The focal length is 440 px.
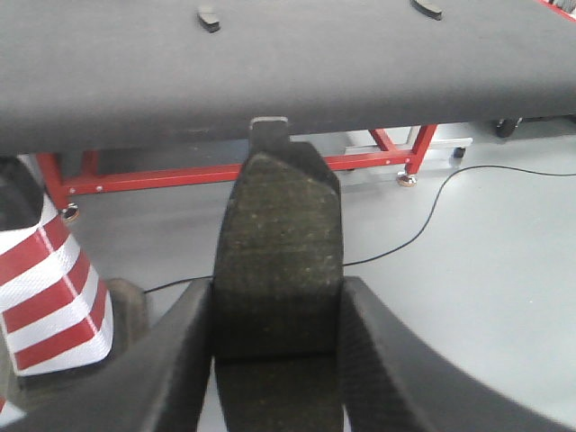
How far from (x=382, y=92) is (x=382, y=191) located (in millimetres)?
1181

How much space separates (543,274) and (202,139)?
4.845 feet

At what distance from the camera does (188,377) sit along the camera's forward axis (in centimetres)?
8.8

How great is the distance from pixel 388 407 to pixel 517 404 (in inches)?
0.79

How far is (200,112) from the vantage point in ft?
2.243

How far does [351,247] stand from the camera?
5.329ft

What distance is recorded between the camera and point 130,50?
75.6 centimetres

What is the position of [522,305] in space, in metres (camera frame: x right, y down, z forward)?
(0.837, 0.367, 1.517)

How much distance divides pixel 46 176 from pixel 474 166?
1.760 m

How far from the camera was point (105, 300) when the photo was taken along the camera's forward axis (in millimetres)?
1153

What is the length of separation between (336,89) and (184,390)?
2.270 ft

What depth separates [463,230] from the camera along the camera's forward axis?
176.2 centimetres

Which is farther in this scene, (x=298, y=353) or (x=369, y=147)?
(x=369, y=147)

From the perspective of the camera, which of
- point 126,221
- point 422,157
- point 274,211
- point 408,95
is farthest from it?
point 422,157

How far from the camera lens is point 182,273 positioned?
1471mm

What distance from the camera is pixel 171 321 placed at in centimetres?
9.7

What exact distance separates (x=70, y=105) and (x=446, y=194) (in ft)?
5.370

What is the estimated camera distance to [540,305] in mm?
1525

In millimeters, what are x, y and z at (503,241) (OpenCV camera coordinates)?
(889, 173, 1743)

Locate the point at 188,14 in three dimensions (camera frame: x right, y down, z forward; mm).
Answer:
(-170, -357, 872)

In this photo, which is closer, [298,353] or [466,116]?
[298,353]

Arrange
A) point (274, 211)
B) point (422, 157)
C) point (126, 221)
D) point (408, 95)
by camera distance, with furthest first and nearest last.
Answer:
1. point (422, 157)
2. point (126, 221)
3. point (408, 95)
4. point (274, 211)

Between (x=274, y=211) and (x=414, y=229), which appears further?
(x=414, y=229)
